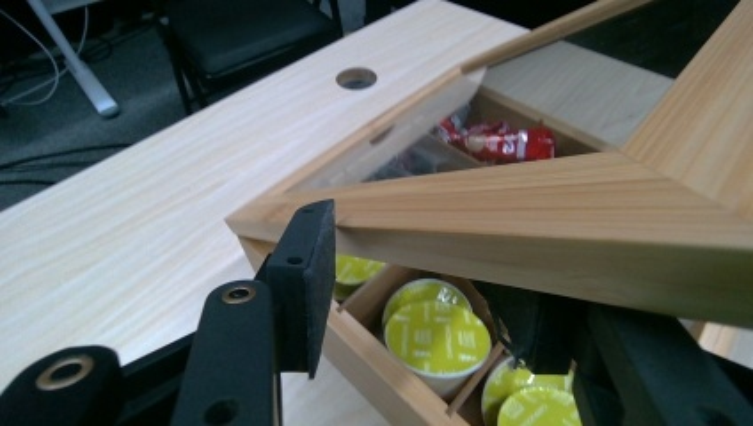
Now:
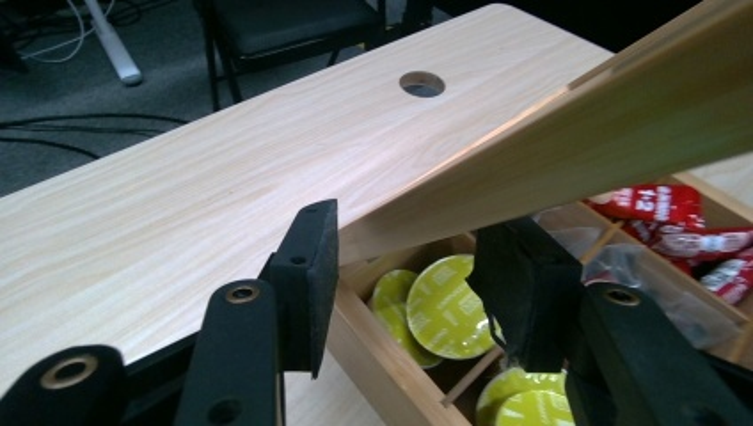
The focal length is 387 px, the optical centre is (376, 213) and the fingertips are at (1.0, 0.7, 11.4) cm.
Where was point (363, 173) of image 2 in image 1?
[304, 160]
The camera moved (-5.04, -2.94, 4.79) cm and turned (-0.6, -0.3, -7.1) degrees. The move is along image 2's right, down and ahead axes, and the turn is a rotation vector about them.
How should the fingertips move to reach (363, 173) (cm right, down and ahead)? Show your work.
In image 1: (304, 160)
Lens distortion: small
Corrected for the turn = (304, 160) rotated by (0.6, 0.3, 7.1) degrees = (313, 148)
Disparity in x = 313 − 363 = -50 px
Pixels from centre = 313 − 376 = -63 px
Depth = (focal length × move right − pixels from centre × move ahead) / disparity = (387 × (-5.04) − (-63) × 4.79) / (-50) = (-1950.48 − (-301.77)) / (-50) = -1648.71 / (-50) = 33.0 cm
Right of the camera = (x − centre x) × depth / focal length = (363 − 376) × 33.0 / 387 = -1.1 cm
Down from the camera = (y − centre y) × depth / focal length = (173 − 213) × 33.0 / 387 = -3.4 cm
From the fingertips = (right, down, depth) − fingertips = (-1.1, -3.4, 33.0) − (1.0, 0.7, 11.4) = (-2.1, -4.1, 21.6) cm
Between the fingers? no
